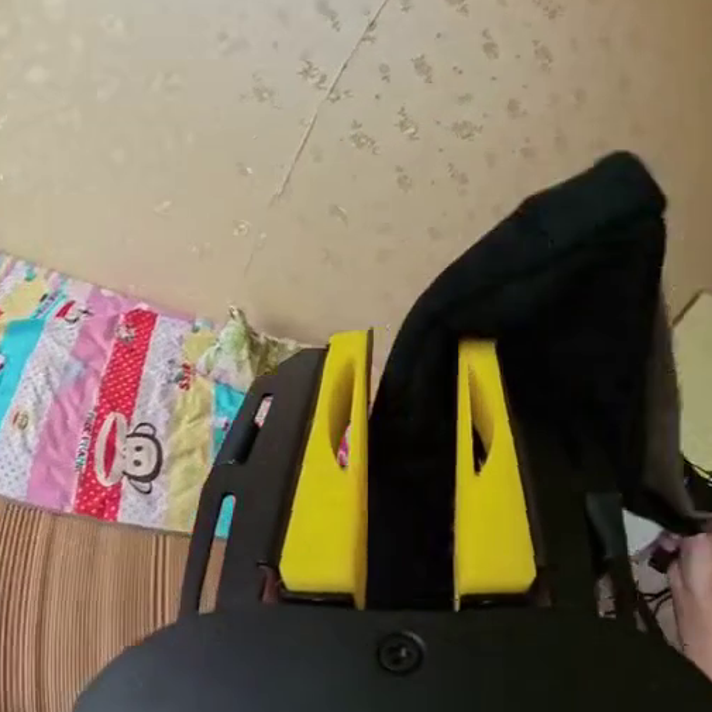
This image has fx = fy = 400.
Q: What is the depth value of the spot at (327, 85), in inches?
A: It's about 47.5 in away.
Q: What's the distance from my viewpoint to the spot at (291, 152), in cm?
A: The camera is 134.7 cm from the spot at (291, 152).
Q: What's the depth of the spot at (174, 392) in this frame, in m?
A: It's roughly 1.461 m from the lens.
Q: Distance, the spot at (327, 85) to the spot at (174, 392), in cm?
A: About 125.1 cm apart.
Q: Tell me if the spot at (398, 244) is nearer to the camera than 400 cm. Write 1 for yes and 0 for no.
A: 1
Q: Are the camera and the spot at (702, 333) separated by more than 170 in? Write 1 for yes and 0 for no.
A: 0
